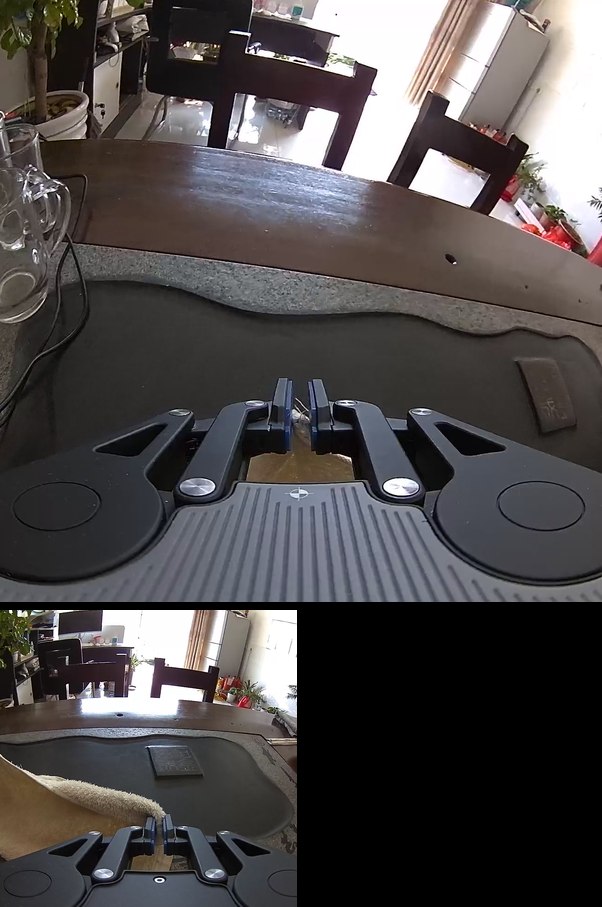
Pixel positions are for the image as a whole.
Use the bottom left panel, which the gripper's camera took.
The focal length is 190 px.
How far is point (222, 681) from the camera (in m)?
3.054
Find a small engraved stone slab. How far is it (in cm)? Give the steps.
Pixel: (175, 763)
Endpoints: (150, 762), (196, 760)
Size in the image = sqrt((196 - 150)**2 + (762 - 760)**2) = 46 px
True size ~ 9.2 cm
Depth = focal length * true size / size in the image = 190 * 9.2 / 46 = 38.0 cm
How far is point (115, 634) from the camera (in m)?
2.155
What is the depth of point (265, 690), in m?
2.548
